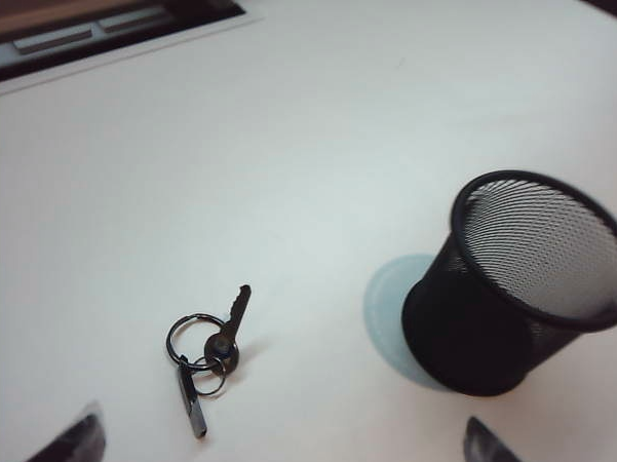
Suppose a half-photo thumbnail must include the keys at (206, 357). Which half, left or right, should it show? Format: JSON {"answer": "left"}
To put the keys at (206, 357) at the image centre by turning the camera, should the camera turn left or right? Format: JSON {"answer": "left"}
